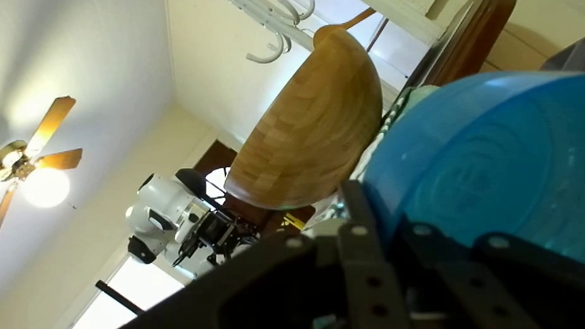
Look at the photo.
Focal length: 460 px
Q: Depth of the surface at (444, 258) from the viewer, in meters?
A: approximately 0.114m
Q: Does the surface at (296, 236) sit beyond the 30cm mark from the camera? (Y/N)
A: N
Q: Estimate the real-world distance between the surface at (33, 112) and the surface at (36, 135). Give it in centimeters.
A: approximately 49.1cm
